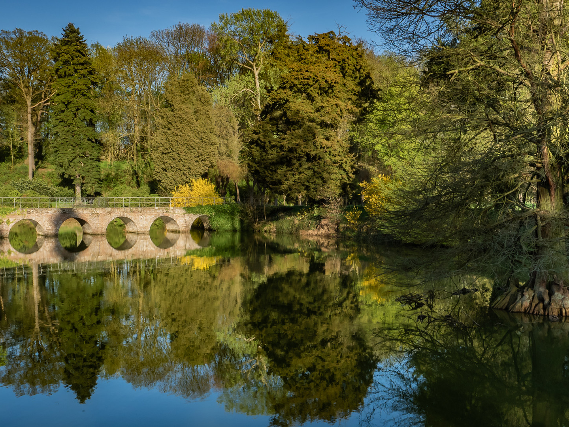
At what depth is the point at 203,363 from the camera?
29.6 ft

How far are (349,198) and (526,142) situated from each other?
24020 millimetres

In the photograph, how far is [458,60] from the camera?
435 inches

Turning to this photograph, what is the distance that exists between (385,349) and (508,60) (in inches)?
245

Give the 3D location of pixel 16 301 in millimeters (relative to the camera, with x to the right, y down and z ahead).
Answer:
(-7266, 2372, 13711)

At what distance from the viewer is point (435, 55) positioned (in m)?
11.0

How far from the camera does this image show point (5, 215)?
2976 centimetres

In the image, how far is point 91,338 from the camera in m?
10.3

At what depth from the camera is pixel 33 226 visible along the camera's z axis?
3706 cm

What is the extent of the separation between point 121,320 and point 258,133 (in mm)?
21096

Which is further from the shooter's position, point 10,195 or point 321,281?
point 10,195

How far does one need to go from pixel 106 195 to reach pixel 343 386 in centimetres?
3597

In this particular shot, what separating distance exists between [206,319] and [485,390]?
664 centimetres

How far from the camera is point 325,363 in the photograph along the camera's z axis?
8.94m

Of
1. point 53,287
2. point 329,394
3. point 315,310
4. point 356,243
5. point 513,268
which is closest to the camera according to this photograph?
point 329,394

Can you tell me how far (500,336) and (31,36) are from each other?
42210mm

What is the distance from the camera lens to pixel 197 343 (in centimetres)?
1017

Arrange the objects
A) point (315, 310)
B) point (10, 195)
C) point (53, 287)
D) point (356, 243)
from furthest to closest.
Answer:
point (10, 195)
point (356, 243)
point (53, 287)
point (315, 310)

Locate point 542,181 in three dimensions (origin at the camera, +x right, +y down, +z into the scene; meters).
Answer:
(5.57, -0.69, 11.07)

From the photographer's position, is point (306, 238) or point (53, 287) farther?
point (306, 238)

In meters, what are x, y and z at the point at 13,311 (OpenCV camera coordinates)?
(-6.73, 2.44, 12.55)

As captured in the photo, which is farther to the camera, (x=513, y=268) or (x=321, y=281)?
(x=321, y=281)

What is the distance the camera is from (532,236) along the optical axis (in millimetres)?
10502
